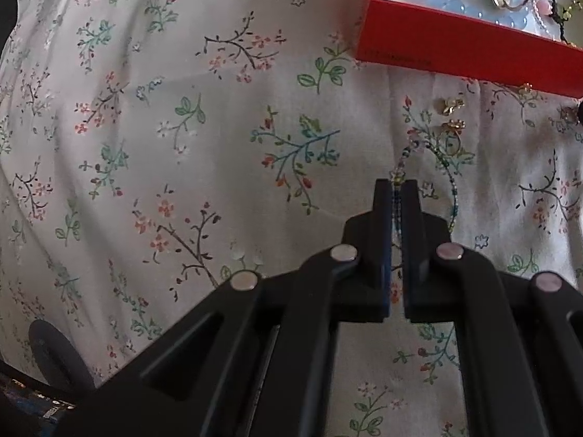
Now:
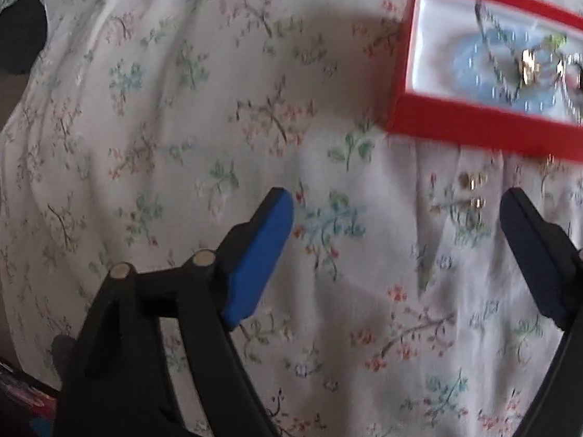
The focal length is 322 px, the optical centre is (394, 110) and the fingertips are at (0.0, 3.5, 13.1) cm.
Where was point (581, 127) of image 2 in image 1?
[556, 43]
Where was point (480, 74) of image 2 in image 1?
out of view
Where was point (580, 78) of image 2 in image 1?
[551, 6]
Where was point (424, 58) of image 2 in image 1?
out of view
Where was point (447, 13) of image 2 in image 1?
out of view
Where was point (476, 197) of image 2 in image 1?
[455, 121]
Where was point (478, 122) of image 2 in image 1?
[450, 35]
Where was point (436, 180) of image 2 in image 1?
[411, 104]
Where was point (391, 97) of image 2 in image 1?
[361, 21]
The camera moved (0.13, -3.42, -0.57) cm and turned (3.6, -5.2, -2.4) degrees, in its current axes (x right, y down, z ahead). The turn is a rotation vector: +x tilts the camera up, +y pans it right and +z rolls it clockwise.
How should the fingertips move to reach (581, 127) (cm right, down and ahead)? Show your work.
Match in image 1: (556, 43)
Lens distortion: too large to triangulate
Estimated depth: about 16.2 cm
Right of the camera: about 10.7 cm
Down from the camera: about 1.0 cm
From the fingertips = (right, down, depth) - fingertips = (10.7, 1.0, 16.2) - (0.0, 3.5, 13.1) = (10.7, -2.5, 3.1) cm
If I closed now, would that point be between the fingertips? no
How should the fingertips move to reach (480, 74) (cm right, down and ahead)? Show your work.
Match in image 1: out of view, so can't triangulate
Estimated depth: about 18.5 cm
Right of the camera: about 5.1 cm
Down from the camera: about -2.1 cm
From the fingertips = (right, down, depth) - fingertips = (5.1, -2.1, 18.5) - (0.0, 3.5, 13.1) = (5.1, -5.6, 5.4) cm
If I closed now, would that point be between the fingertips? no
